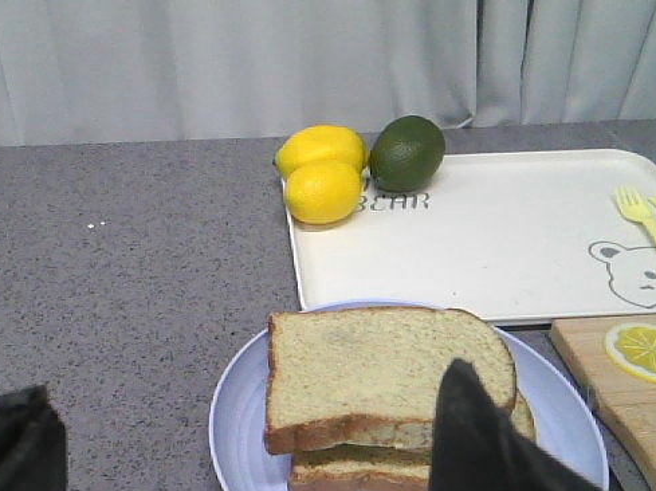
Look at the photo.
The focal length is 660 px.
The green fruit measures 6.8 cm across.
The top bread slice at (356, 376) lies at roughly 37.5 cm from the camera.
